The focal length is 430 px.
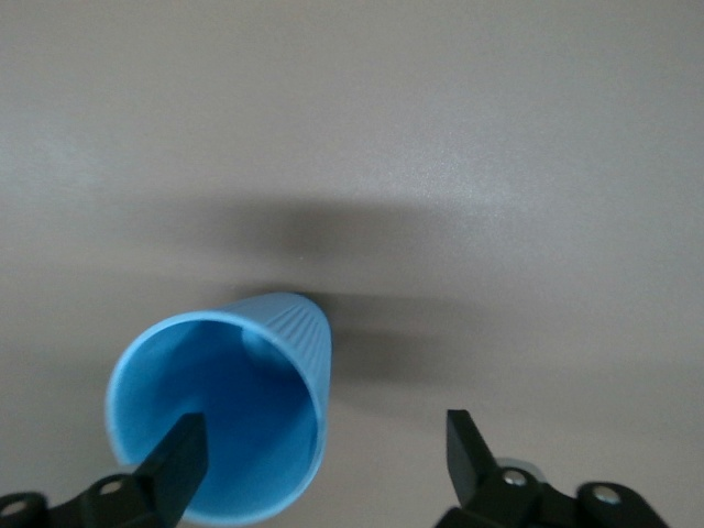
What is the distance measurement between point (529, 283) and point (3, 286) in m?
0.328

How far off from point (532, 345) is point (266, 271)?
16.3cm

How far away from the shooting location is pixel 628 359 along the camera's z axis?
243 millimetres

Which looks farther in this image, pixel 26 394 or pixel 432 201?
pixel 26 394

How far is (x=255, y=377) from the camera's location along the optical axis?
255 mm

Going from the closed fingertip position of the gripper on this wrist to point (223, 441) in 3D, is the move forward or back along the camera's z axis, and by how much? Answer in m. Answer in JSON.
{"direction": "forward", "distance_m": 0.028}

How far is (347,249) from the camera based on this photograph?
25.0cm

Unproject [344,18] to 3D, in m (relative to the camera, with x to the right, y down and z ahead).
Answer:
(-0.005, -0.136, 0.232)

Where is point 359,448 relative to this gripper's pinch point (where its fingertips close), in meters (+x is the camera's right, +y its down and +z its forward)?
(0.014, 0.055, 0.102)

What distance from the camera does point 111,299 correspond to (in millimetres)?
267

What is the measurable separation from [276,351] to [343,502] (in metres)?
0.109

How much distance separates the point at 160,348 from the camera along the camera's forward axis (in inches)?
6.89

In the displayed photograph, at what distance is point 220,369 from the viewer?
0.230 meters

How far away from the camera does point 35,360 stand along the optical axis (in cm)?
27.8

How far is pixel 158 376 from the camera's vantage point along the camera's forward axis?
0.178 metres

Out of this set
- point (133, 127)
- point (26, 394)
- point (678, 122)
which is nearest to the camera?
point (678, 122)

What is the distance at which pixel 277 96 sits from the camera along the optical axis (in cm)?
24.1

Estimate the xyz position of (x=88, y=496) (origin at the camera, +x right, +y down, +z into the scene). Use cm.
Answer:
(-6.4, 5.6, 10.2)

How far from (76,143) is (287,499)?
238 millimetres

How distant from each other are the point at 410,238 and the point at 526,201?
0.067m

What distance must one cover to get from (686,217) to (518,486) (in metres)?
0.207

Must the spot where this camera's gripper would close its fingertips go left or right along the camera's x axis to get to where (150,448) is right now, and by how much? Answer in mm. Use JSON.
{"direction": "left", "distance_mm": 68}

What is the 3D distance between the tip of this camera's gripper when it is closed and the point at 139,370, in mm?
76

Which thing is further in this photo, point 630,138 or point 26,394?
point 26,394

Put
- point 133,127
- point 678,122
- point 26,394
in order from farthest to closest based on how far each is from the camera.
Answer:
point 26,394 → point 133,127 → point 678,122

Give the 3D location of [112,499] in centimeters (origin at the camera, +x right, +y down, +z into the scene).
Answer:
(-5.7, 5.6, 10.0)
